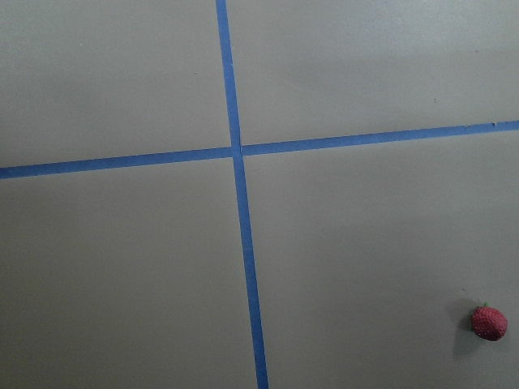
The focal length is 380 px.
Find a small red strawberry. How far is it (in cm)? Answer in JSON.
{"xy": [489, 322], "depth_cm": 34.5}
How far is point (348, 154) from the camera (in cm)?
36.6
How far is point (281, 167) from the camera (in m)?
0.36
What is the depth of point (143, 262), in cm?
34.1
